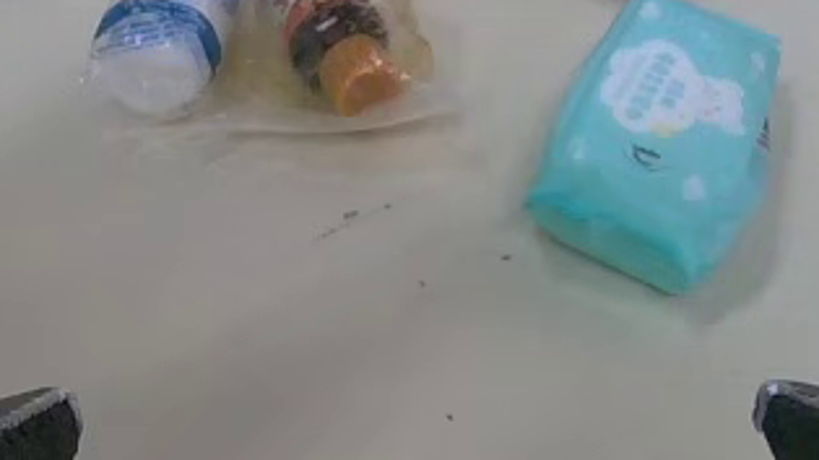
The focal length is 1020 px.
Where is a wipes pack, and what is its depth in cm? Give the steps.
Pixel: (661, 136)
Opposite edges: (565, 101), (765, 183)
Apparent span = √((765 - 565)² + (183 - 101)²) = 216 px
Real span ≈ 4.9 cm
Distance from the camera = focal length × real span / apparent span = 1020 × 4.9 / 216 = 23.1 cm
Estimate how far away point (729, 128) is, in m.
0.229
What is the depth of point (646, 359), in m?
0.206
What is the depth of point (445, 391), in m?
0.203
